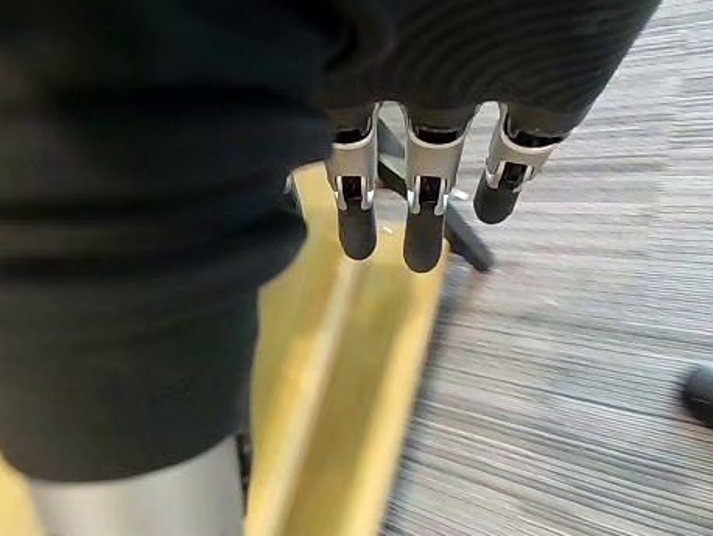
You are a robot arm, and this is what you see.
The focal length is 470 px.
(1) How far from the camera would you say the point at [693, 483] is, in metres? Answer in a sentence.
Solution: The point at [693, 483] has a depth from the camera of 0.451 metres.
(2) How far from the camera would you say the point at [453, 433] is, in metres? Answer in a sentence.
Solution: The point at [453, 433] has a depth from the camera of 0.592 metres.
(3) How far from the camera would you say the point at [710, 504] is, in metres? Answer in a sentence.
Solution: The point at [710, 504] has a depth from the camera of 0.440 metres.
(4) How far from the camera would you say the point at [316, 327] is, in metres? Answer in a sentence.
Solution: The point at [316, 327] has a depth from the camera of 0.396 metres.
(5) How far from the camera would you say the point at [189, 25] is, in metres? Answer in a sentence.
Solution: The point at [189, 25] has a depth from the camera of 0.040 metres.
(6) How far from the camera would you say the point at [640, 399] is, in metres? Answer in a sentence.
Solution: The point at [640, 399] has a depth from the camera of 0.495 metres.
